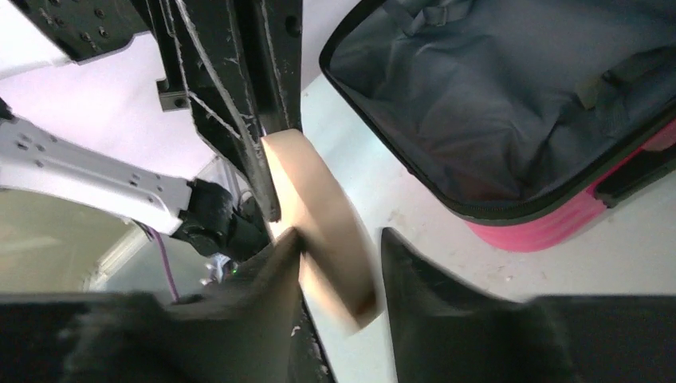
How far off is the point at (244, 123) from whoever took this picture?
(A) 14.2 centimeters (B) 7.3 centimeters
A
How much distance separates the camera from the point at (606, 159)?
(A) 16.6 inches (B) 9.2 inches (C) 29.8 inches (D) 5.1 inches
B
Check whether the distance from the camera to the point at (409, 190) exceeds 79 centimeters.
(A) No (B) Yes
A
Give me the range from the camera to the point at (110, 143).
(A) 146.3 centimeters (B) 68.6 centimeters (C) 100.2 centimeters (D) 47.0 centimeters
B
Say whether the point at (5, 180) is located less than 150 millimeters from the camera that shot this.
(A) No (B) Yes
A
